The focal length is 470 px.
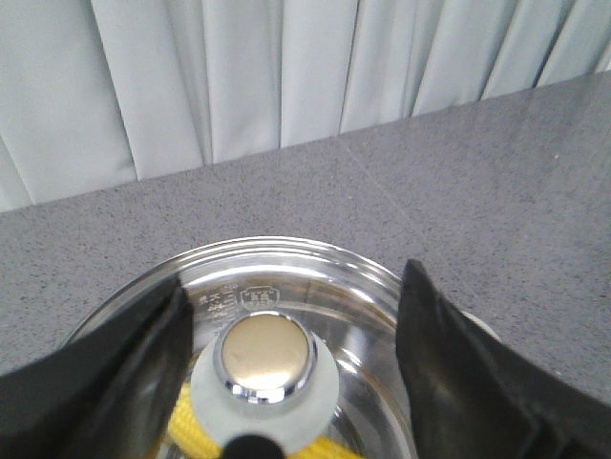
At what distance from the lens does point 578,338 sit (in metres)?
0.441

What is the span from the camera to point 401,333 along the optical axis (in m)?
0.113

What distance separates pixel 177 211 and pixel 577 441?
51.3 centimetres

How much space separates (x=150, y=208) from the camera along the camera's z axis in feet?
1.774

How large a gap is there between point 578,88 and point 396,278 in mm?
700

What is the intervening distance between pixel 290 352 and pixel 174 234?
342mm

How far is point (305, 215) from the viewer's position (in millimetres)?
547

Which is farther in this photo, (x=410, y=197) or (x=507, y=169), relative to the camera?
(x=507, y=169)

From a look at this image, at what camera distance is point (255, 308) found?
1.073ft

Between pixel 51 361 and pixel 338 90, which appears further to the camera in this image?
pixel 338 90

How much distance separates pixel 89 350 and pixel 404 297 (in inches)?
2.76

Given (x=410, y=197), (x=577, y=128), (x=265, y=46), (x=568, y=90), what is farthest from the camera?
(x=568, y=90)

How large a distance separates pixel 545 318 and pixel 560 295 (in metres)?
0.039

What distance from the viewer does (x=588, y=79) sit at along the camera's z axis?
2.763 feet

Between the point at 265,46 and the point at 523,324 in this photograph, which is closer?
the point at 523,324

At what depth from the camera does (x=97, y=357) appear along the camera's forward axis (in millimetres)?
77

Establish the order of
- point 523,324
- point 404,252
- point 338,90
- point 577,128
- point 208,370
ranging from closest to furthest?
point 208,370 → point 523,324 → point 404,252 → point 338,90 → point 577,128

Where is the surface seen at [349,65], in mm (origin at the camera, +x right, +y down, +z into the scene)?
(57, -186, 612)

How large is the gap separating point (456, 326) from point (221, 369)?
132 millimetres

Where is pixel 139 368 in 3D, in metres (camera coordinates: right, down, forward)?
(-0.030, 0.028, 0.084)

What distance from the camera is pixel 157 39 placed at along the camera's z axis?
0.469 m

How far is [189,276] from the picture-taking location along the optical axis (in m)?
0.307

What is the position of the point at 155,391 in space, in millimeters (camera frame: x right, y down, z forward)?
(-29, 35, 89)
